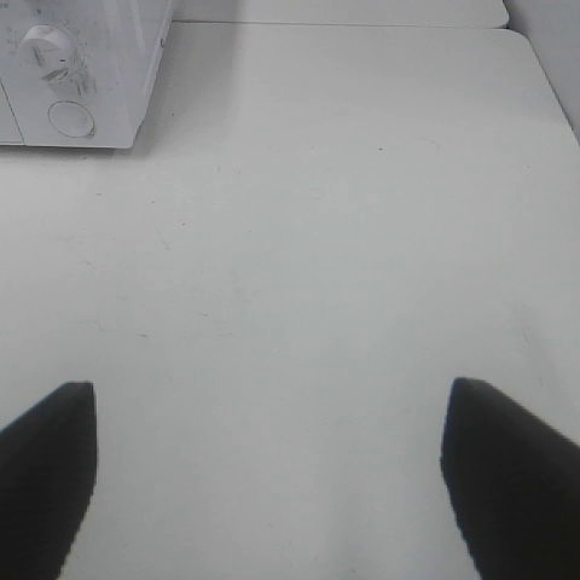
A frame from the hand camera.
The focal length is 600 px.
### If one arm comes in from the left edge of the photo and another from the right, which arm is farther from the microwave seen at [46, 73], left or right?
right

### I want a half-size crop that includes the part of the microwave seen at [46, 73]. Which half do I discard, right or left?
right

### To put the round button seen at [70, 117] dead centre, is aiming the camera a bit more to the right the correct fix?
no

